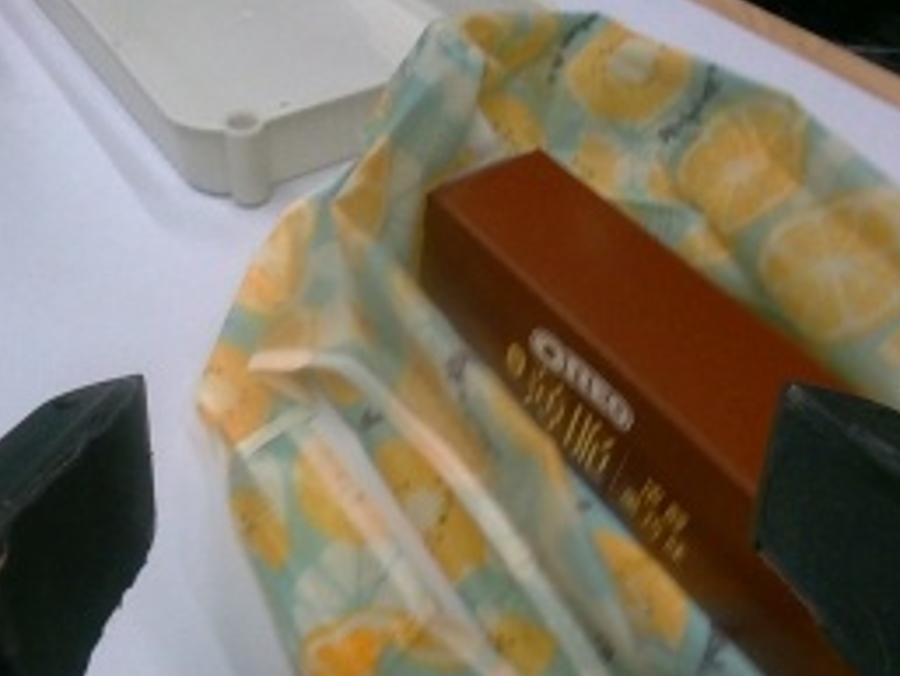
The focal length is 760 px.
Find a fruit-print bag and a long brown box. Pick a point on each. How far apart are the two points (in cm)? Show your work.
Fruit-print bag: pixel (516, 667), depth ≈ 18.8 cm
Long brown box: pixel (642, 366), depth ≈ 20.2 cm
Offset in the image plane ≈ 8.3 cm
Depth offset = 20.2 − 18.8 = 1.4 cm
Straight-line distance = √(offset in the image plane² + depth offset²) = √(8.3² + 1.4²) = 8.4 cm
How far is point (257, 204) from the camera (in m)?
0.327
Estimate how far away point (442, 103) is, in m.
0.240
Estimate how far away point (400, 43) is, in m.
0.422
